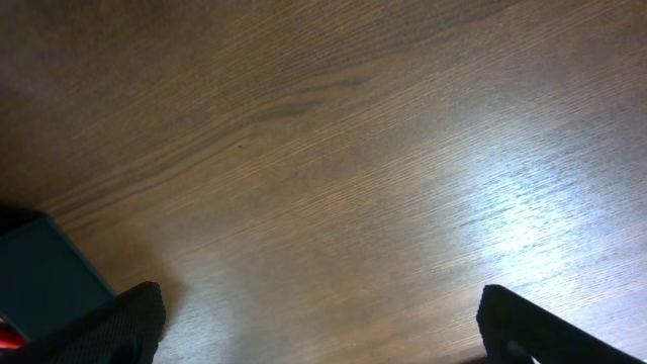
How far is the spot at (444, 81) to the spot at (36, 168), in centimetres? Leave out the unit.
36.1
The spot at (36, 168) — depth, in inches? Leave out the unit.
11.6
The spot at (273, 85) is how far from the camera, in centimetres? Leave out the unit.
25.9
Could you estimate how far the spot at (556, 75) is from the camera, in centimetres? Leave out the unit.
24.6
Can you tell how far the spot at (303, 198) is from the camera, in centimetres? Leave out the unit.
29.2
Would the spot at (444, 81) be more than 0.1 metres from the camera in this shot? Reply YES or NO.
YES
